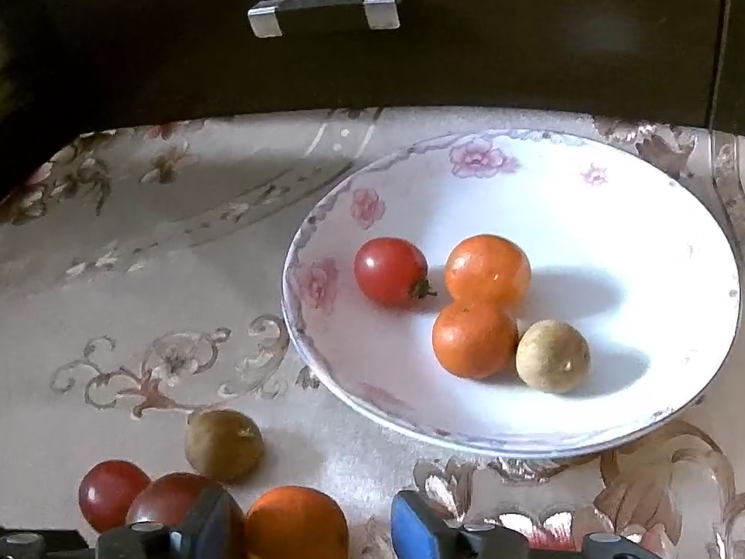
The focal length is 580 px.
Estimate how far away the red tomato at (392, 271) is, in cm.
23.8
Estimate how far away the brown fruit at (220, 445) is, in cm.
21.6
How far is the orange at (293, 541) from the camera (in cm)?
17.5
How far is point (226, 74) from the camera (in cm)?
35.2
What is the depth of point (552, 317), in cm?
21.9
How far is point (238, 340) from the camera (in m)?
0.262
